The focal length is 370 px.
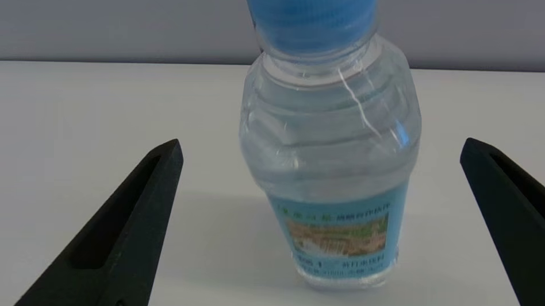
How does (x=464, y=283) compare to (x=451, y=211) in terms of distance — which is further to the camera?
(x=451, y=211)

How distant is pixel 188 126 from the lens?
0.314m

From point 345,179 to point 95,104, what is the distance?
1.016 ft

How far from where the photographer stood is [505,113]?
259mm

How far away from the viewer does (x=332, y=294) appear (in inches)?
8.15

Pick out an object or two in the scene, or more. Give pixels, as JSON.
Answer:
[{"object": "soda water", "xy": [331, 144]}]

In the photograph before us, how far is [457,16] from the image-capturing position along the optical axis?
0.854 ft

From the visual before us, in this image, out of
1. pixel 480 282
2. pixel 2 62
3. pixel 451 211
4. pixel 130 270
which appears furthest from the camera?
pixel 2 62

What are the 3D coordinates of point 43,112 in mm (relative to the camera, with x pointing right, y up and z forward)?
(-213, 38, 363)

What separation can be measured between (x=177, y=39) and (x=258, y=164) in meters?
0.264

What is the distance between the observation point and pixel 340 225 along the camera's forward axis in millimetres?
136

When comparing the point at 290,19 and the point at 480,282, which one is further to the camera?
the point at 480,282

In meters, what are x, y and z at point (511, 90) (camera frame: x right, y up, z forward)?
(0.182, 0.047, 0.270)

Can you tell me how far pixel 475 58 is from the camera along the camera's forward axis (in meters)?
0.284

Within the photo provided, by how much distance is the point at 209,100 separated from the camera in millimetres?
328

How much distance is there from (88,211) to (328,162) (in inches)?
9.12

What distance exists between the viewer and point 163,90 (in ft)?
1.143

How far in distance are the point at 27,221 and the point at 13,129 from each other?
115 mm
